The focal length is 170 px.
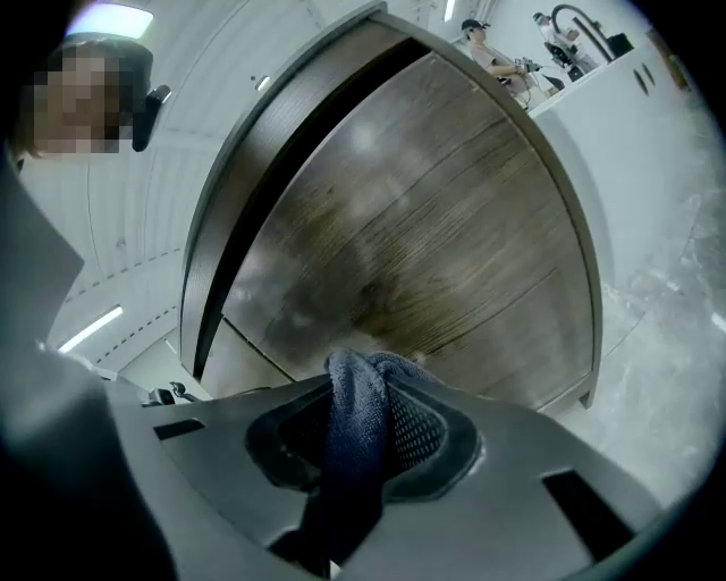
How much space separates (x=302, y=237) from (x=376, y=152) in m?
0.090

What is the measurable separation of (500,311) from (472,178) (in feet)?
0.373

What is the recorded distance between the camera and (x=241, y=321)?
0.654 feet

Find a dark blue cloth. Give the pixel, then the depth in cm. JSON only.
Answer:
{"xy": [354, 444], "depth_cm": 7.2}

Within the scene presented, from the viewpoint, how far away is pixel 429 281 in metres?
0.134

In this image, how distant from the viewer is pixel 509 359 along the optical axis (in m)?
0.145

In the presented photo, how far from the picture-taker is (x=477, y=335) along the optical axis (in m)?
0.142

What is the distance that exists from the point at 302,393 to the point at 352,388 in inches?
1.10

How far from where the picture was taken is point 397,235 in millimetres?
126

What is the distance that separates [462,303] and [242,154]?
242 millimetres

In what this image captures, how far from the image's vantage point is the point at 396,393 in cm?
8.5

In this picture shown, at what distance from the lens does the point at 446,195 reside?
10.8 cm

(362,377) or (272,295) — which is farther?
(272,295)

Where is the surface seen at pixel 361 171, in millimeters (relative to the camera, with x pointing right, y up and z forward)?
(-2, 88, 113)

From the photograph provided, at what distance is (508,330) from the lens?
0.441ft

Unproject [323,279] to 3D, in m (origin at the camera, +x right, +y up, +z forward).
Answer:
(-0.035, 0.009, 0.152)

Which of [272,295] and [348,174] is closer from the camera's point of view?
[348,174]
